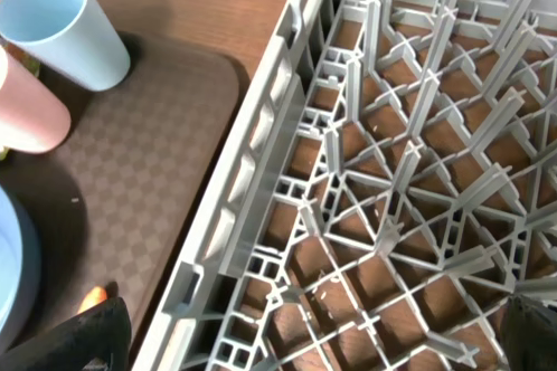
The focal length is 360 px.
the pink cup located at (16,116) forward distance from tips along the tool axis	0.212 meters
forward TCP travel left to the light blue cup located at (68,49)	0.242 meters
the pink cup located at (16,116) in-plane fingertip correction	Left: 0.241 meters; up: 0.009 meters
the light blue cup located at (68,49) lateral position vs fingertips	Left: 0.204 meters
